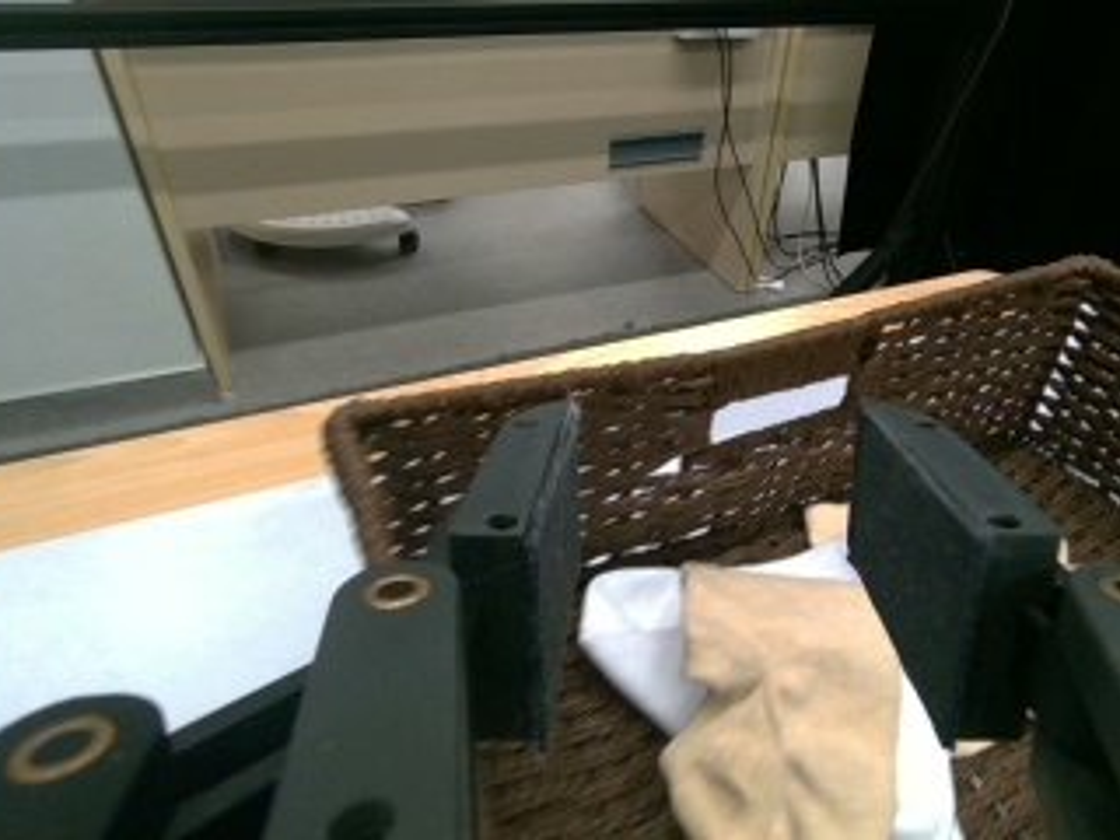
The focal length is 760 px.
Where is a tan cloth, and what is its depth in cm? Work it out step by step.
Pixel: (778, 761)
Opposite edges: (703, 701), (896, 709)
Size in the image = √((896 - 703)² + (709 - 701)²) = 193 px
True size ≈ 6.9 cm
Depth = focal length · true size / size in the image = 760 · 6.9 / 193 = 27.2 cm
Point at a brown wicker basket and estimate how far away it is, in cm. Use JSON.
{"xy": [1062, 358], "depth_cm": 41.4}
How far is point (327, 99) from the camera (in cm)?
124.8
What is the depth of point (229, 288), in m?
1.757
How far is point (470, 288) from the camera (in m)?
1.823
